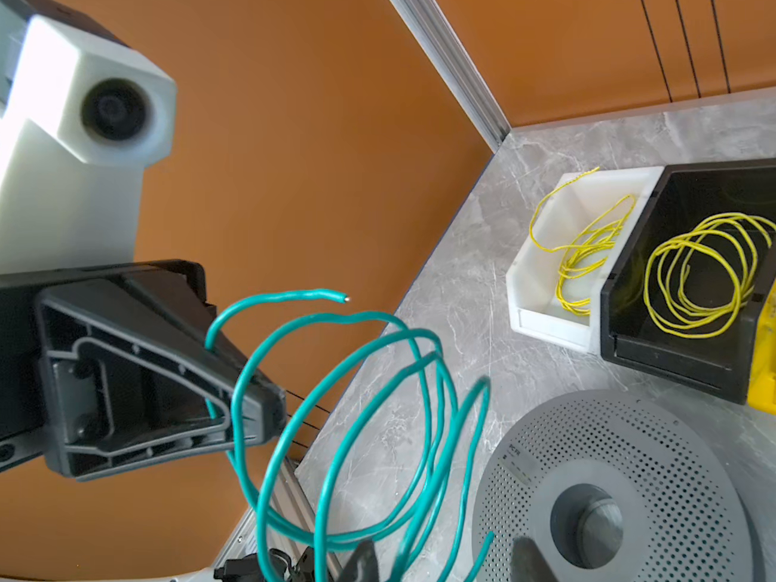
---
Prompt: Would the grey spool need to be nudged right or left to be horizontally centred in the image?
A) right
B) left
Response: B

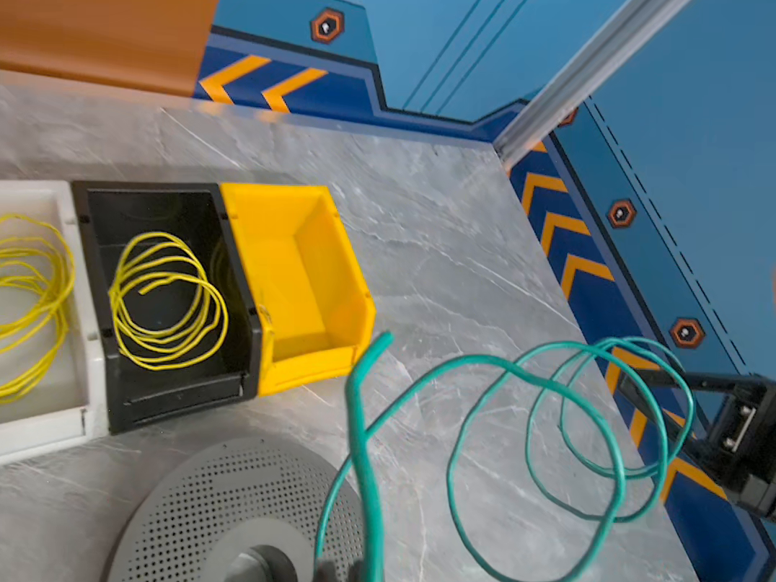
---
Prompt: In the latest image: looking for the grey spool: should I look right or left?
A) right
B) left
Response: B

